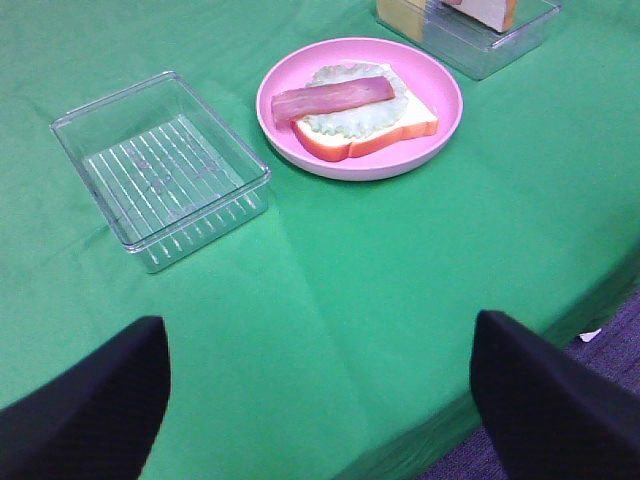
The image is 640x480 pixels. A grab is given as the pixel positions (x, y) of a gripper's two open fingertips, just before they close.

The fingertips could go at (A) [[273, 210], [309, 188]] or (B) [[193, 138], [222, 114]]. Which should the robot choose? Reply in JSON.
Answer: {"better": "B", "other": "slips"}

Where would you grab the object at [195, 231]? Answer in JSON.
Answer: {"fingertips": [[200, 145], [233, 126]]}

